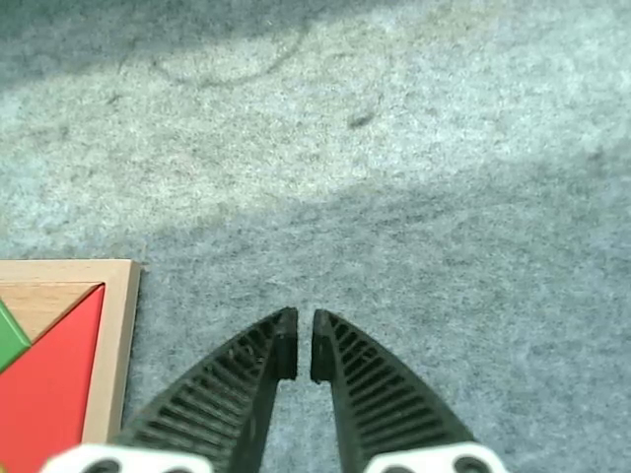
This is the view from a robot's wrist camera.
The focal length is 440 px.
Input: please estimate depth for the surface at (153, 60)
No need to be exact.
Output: About 221 millimetres from the camera.
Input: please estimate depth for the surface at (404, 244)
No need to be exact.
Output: About 183 millimetres from the camera.
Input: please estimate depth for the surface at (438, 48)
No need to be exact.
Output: About 209 millimetres from the camera.
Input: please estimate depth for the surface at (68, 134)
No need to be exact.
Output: About 212 millimetres from the camera.
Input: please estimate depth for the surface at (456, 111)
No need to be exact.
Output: About 198 millimetres from the camera.
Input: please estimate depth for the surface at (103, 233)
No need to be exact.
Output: About 195 millimetres from the camera.
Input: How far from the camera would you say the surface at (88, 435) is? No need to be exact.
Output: Close to 163 millimetres.
